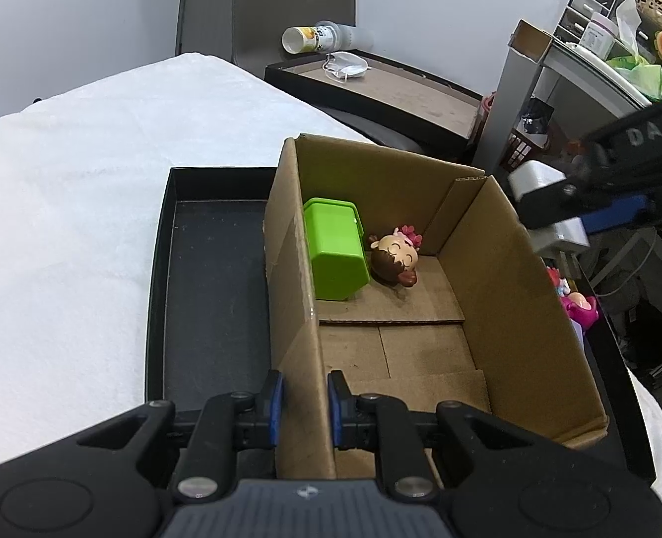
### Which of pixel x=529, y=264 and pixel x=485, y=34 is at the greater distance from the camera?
pixel x=485, y=34

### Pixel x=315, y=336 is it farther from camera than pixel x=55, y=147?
no

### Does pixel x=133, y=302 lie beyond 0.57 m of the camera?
no

